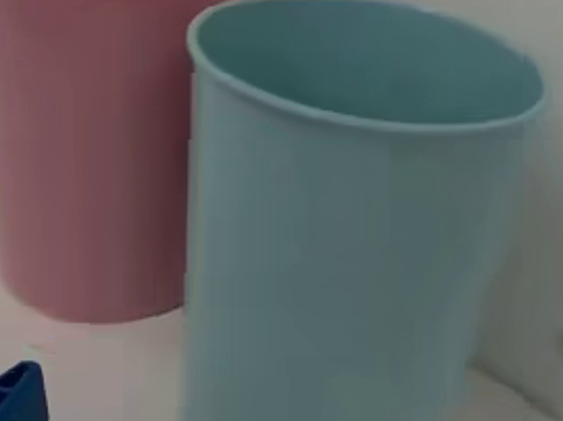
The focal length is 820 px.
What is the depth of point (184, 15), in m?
0.434
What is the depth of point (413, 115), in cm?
45.3
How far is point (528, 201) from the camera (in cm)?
47.3
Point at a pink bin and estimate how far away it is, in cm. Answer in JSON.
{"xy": [96, 117], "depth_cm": 44.7}
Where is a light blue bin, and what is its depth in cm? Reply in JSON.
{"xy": [345, 286], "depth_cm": 33.8}
